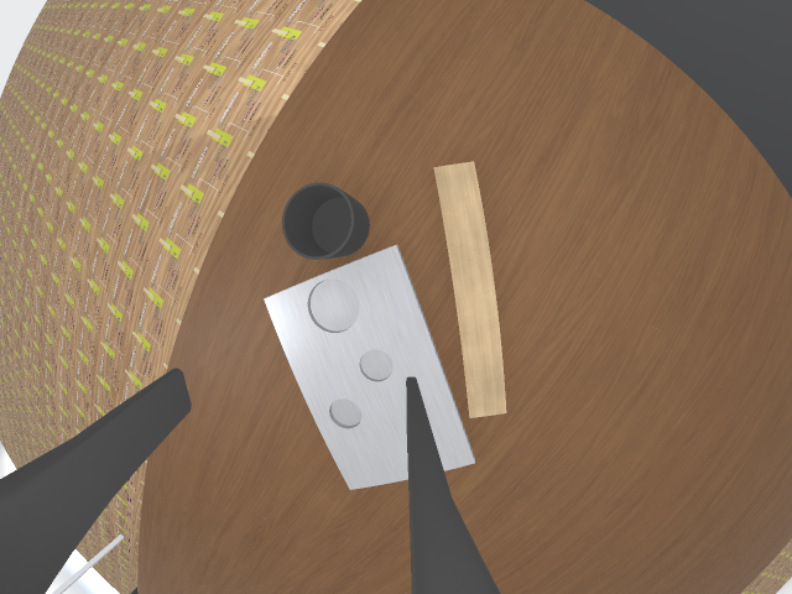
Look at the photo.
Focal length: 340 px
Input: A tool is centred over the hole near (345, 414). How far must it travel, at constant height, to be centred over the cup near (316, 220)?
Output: 0.155 m
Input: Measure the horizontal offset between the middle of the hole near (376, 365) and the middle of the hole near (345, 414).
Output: 0.053 m
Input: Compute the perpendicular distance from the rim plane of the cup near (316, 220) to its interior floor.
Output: 0.047 m
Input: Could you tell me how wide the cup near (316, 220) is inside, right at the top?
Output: 0.048 m
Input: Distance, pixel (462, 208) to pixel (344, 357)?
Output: 0.146 m
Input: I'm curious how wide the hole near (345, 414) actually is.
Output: 0.029 m
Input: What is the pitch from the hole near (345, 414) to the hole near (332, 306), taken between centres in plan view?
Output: 0.092 m
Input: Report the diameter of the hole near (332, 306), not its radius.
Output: 0.043 m
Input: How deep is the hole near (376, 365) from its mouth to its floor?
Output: 0.004 m
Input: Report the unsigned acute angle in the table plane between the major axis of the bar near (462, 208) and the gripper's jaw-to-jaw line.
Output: 82 degrees
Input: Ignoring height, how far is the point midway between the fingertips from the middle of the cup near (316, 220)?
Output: 0.074 m
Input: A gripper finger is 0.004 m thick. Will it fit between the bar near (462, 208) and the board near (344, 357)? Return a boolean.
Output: true
